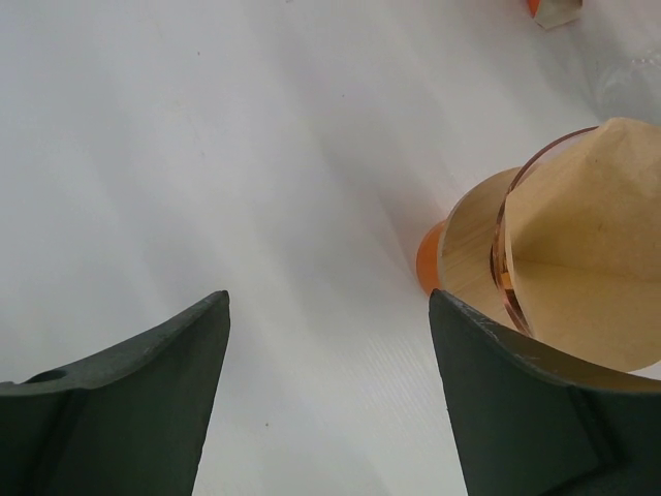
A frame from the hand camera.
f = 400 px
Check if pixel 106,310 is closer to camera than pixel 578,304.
No
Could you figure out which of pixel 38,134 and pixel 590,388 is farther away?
pixel 38,134
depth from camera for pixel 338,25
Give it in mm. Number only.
402
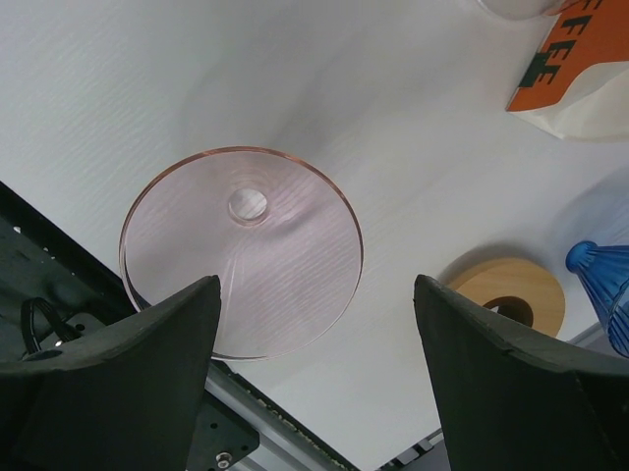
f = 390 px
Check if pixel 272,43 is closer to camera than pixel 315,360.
Yes
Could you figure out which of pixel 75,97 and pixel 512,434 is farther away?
pixel 75,97
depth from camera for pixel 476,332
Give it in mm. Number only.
89
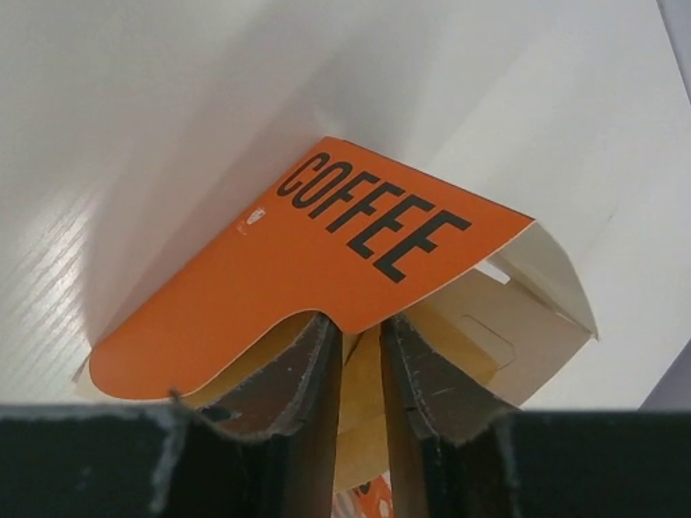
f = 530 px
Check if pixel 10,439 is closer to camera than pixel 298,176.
Yes
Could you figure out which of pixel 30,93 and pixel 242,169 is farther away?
pixel 242,169
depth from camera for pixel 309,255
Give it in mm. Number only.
158
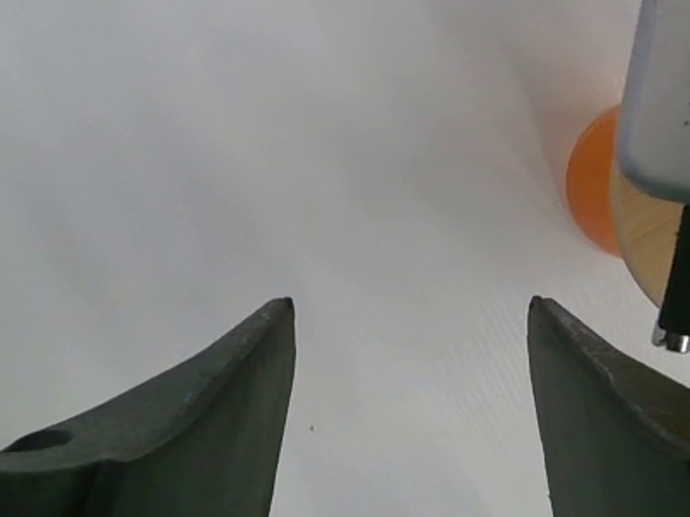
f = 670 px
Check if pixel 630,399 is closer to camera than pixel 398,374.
Yes
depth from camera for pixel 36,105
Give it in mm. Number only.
390
